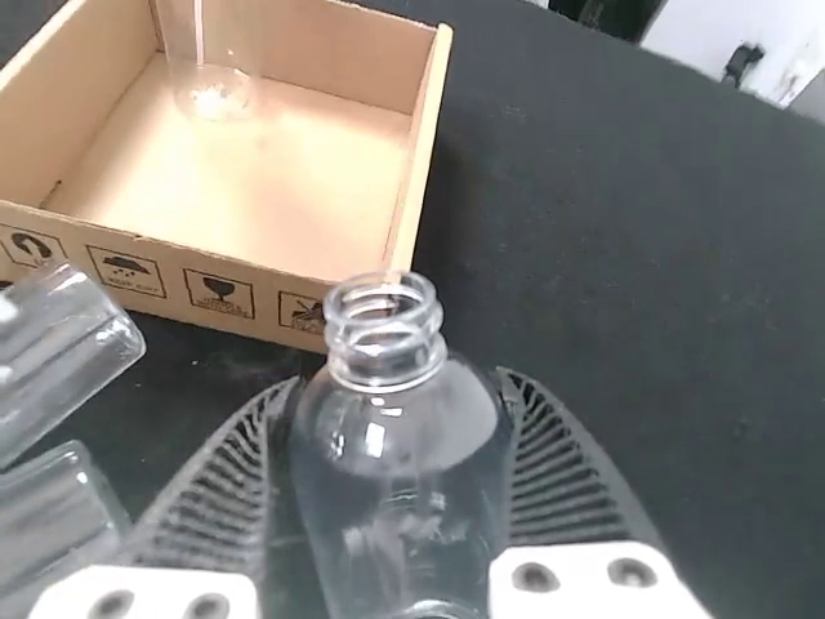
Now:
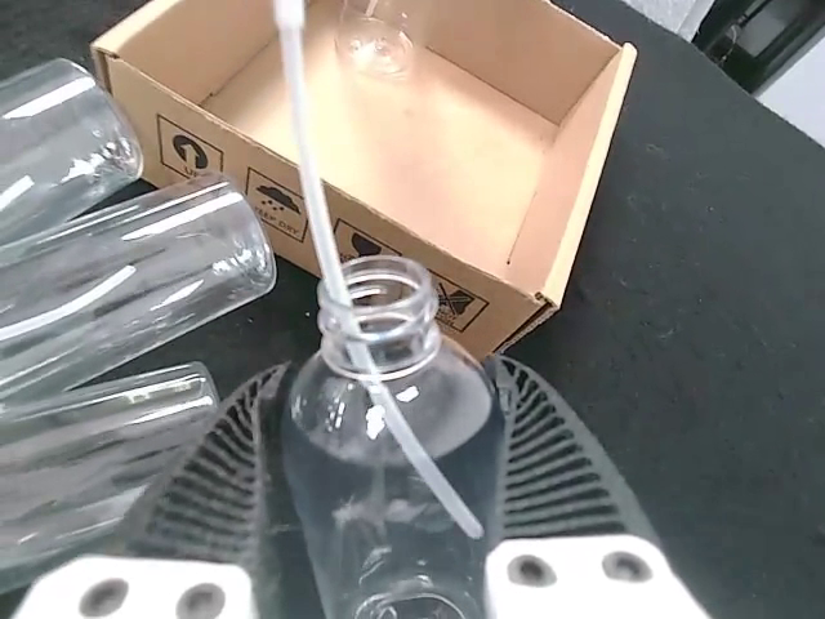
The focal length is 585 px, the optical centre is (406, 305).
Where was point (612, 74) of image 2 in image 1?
[432, 56]
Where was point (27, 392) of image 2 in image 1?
out of view
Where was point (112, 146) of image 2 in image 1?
out of view
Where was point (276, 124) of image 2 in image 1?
[129, 193]
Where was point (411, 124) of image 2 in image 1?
[266, 154]
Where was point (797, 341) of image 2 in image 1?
[685, 250]
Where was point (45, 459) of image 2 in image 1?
out of view
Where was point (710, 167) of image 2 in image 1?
[569, 111]
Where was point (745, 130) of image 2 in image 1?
[598, 67]
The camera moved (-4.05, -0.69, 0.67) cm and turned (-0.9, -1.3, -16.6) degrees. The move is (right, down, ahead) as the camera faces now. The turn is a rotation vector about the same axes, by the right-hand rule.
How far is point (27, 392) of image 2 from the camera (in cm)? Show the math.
Same point in image 1: out of view, so can't triangulate
Estimated depth ≈ 16.8 cm
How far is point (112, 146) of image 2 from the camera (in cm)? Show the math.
Same point in image 1: out of view, so can't triangulate
Estimated depth ≈ 19.6 cm
